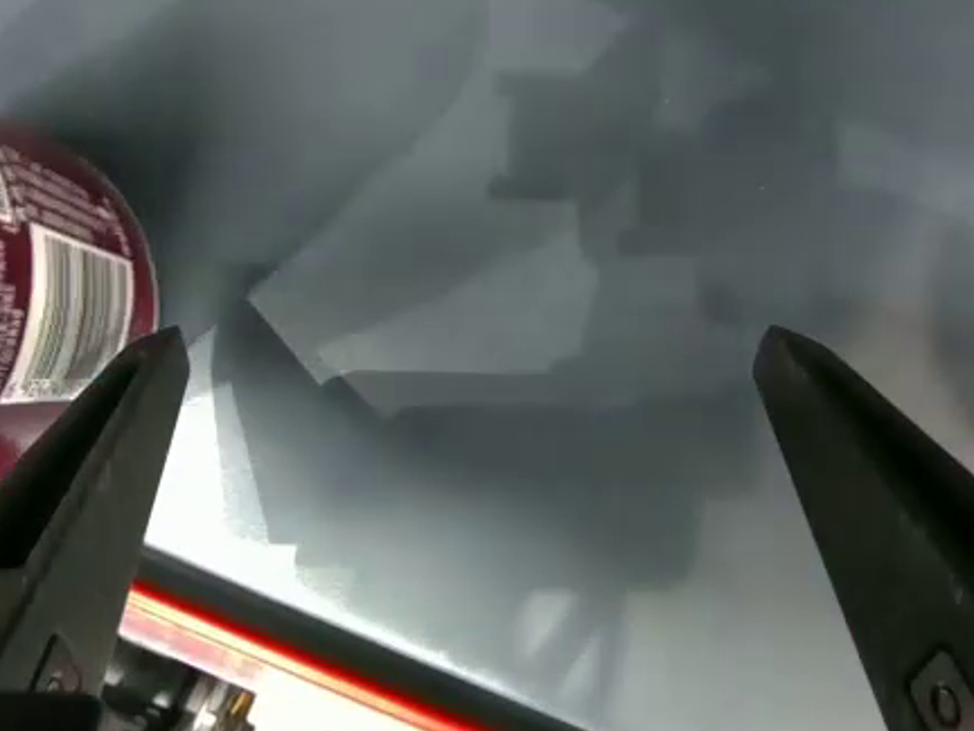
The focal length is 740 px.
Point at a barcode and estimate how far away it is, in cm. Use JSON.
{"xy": [77, 312], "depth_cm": 11.3}
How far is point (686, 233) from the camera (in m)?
0.15
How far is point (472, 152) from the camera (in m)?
0.15
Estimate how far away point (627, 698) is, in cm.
14.8
